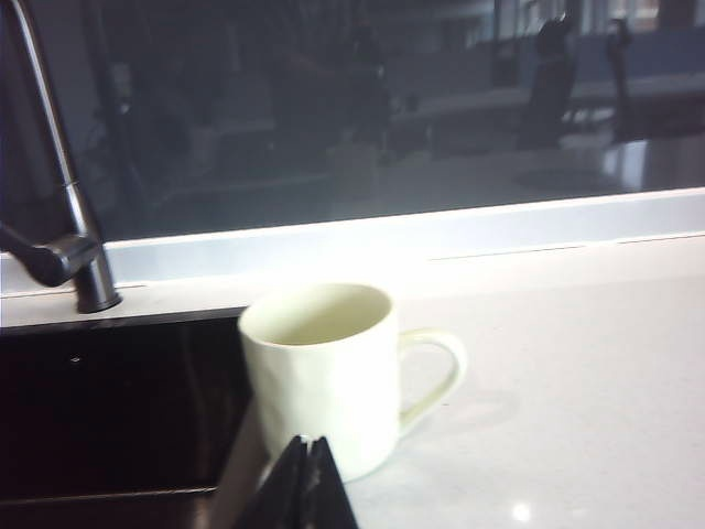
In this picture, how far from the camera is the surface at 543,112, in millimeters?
589 mm
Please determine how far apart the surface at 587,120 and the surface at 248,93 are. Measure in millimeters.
397 mm
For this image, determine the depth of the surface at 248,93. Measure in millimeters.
576 mm
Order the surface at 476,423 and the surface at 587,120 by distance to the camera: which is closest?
the surface at 476,423
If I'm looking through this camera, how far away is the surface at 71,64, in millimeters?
560 mm
